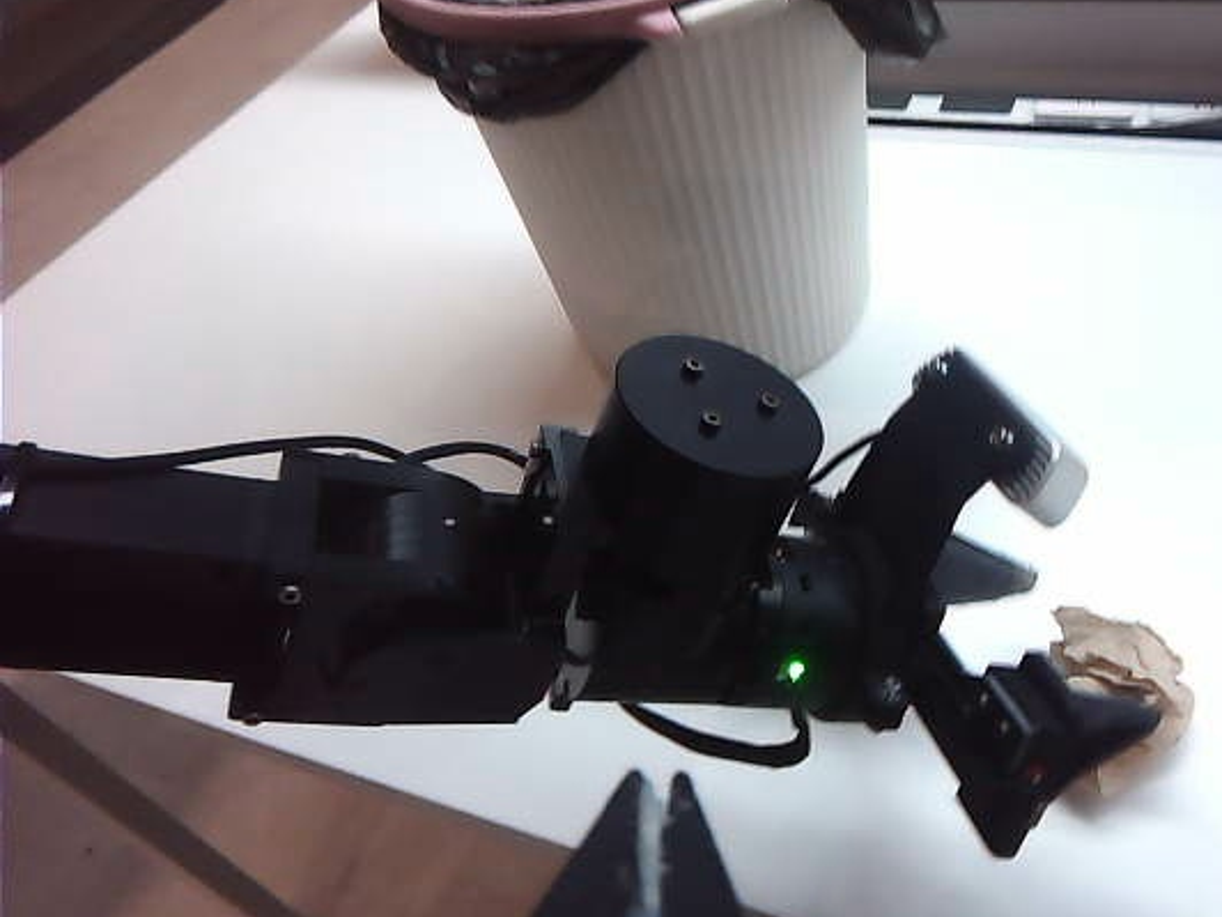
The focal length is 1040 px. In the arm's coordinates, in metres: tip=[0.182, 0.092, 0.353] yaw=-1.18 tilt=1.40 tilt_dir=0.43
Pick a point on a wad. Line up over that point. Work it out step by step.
Wad: pixel (1128, 672)
Where the gripper would land: below the picture
Gap right in the picture ≈ 0.098 m
Gap up in the picture ≈ 0.198 m
Picture right, in the arm's axes = (cos(yaw), sin(yaw)) = (cos(-1.18), sin(-1.18)) = (0.381, -0.925)
Picture up, in the arm's axes = (-sin(yaw), cos(yaw)) = (0.925, 0.381)
Move = gap right * picture right + gap up * picture up = 0.098 * (0.381, -0.925) + 0.198 * (0.925, 0.381) = (0.220, -0.015) m
New position = tip + move = (0.182, 0.092) + (0.220, -0.015) = (0.402, 0.077) m
Length of the move = sqrt(0.220^2 + (-0.015)^2) = 0.221 m
Already lined up (within 0.02 m)? 0.221 >= 0.02, so no
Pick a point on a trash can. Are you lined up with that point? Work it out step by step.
Trash can: pixel (710, 182)
Where the gripper would land: below the picture
Gap right in the picture ≈ -0.050 m
Gap up in the picture ≈ 0.383 m
Picture right, in the arm's axes = (cos(yaw), sin(yaw)) = (cos(-1.18), sin(-1.18)) = (0.381, -0.925)
Picture up, in the arm's axes = (-sin(yaw), cos(yaw)) = (0.925, 0.381)
Move = gap right * picture right + gap up * picture up = -0.050 * (0.381, -0.925) + 0.383 * (0.925, 0.381) = (0.335, 0.192) m
New position = tip + move = (0.182, 0.092) + (0.335, 0.192) = (0.517, 0.284) m
Length of the move = sqrt(0.335^2 + 0.192^2) = 0.386 m
Lined up (within 0.02 m)? 0.386 >= 0.02, so no
